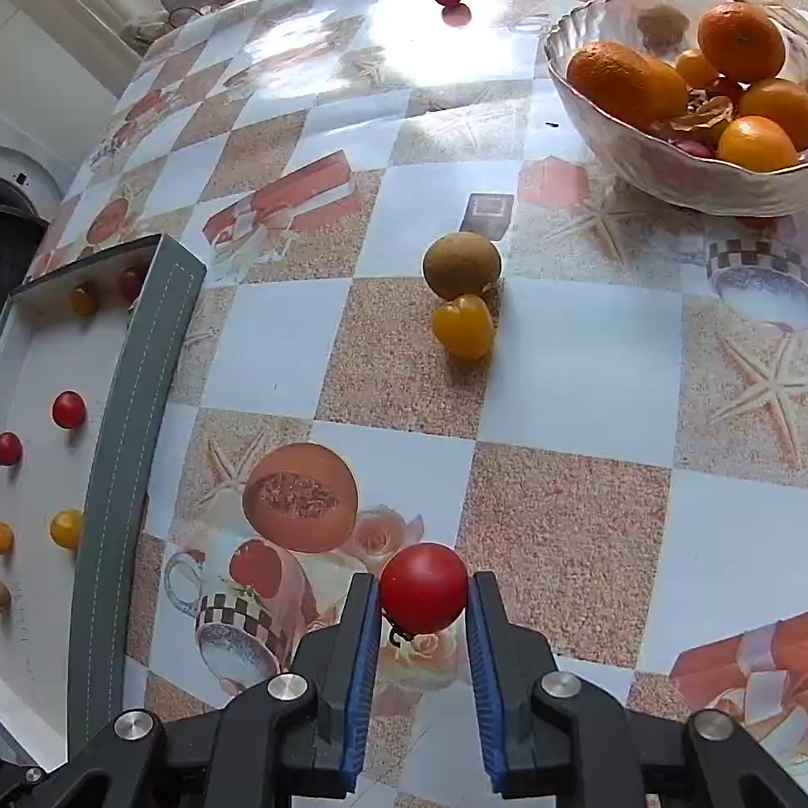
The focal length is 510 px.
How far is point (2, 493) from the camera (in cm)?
27.9
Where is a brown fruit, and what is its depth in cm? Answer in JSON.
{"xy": [462, 264], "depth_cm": 16.5}
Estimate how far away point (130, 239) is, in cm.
28.5
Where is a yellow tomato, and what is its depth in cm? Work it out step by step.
Pixel: (463, 325)
Opposite edges: (450, 301), (480, 360)
Apparent size = sqrt((480 - 450)**2 + (360 - 301)**2) = 66 px
True size ~ 2.2 cm
Distance from the camera = focal length * true size / apparent size = 510 * 2.2 / 66 = 17.0 cm
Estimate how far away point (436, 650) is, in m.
0.16
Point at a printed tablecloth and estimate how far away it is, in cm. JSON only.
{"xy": [565, 526], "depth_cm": 15.6}
